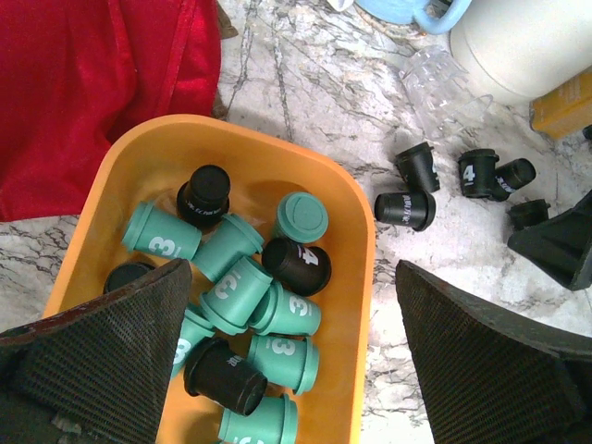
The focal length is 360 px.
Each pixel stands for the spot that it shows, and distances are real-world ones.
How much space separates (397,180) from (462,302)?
249 millimetres

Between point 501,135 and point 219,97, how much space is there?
31.1 cm

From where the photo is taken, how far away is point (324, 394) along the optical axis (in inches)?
8.78

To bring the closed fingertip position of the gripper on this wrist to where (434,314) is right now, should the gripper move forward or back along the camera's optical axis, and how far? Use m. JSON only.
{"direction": "back", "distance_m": 0.042}

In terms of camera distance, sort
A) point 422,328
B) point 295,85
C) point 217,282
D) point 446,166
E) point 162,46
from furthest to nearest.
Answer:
point 446,166 > point 295,85 > point 162,46 > point 217,282 > point 422,328

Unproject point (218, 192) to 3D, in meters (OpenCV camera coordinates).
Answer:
(-0.048, -0.019, 0.226)

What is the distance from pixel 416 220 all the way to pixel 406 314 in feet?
0.577

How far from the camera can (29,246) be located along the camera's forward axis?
0.728ft

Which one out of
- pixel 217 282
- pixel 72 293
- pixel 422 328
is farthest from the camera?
pixel 217 282

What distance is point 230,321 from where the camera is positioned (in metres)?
0.218

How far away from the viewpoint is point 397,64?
0.374 meters

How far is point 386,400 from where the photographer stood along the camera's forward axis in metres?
0.273

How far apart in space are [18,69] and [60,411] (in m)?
0.210

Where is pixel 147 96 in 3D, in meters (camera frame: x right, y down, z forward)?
(-0.107, -0.092, 0.260)

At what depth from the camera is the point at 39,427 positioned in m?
0.067

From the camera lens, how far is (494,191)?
1.149 feet

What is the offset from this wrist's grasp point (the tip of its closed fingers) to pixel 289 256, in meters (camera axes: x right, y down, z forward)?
(0.003, 0.003, 0.082)

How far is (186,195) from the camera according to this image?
23.6 centimetres

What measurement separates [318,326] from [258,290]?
0.168ft

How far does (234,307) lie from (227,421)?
64mm

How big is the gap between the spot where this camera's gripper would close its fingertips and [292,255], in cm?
8.3

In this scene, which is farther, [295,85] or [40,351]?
[295,85]

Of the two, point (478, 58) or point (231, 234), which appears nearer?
point (231, 234)

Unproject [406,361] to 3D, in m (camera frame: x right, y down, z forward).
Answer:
(0.089, 0.110, 0.288)

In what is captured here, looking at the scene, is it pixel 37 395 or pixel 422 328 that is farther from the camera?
pixel 422 328

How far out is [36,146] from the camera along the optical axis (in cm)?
22.3

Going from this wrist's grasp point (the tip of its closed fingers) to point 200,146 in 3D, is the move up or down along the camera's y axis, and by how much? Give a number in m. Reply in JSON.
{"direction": "up", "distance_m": 0.067}
